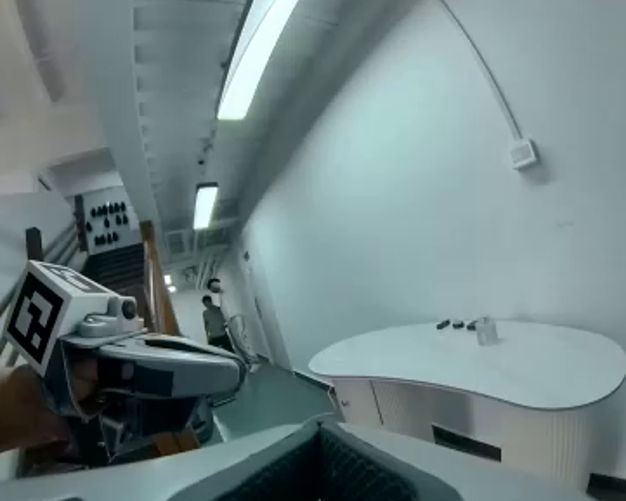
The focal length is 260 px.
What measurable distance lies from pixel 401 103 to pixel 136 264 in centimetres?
478.0

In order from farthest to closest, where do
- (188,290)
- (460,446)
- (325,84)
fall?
(188,290)
(325,84)
(460,446)

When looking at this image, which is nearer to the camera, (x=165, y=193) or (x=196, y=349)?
(x=196, y=349)

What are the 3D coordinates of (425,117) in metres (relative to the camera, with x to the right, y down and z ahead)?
(0.488, -0.609, 1.084)

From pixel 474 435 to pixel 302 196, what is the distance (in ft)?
6.67

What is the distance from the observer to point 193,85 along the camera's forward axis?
1640 millimetres

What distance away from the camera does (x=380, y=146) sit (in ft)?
4.45

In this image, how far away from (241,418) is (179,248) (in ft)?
10.08

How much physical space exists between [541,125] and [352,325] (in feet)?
5.27

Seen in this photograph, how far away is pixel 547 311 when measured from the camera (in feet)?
2.42

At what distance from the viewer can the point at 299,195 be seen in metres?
2.21

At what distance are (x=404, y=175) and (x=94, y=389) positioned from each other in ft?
4.45

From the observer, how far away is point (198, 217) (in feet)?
10.07

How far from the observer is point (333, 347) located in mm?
1289

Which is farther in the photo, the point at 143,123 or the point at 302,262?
the point at 302,262

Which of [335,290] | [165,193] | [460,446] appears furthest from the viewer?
[165,193]

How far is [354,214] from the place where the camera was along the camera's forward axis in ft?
5.40

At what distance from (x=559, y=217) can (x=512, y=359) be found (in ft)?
1.67

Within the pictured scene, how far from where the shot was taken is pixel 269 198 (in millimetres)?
2760

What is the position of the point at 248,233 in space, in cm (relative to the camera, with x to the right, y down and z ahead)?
(-88.3, -25.0, 361.5)

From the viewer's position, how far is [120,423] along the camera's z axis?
0.513 feet

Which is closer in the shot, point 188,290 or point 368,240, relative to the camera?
point 368,240

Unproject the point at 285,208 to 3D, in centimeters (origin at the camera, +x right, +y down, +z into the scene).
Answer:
(-26.0, -39.4, 248.9)
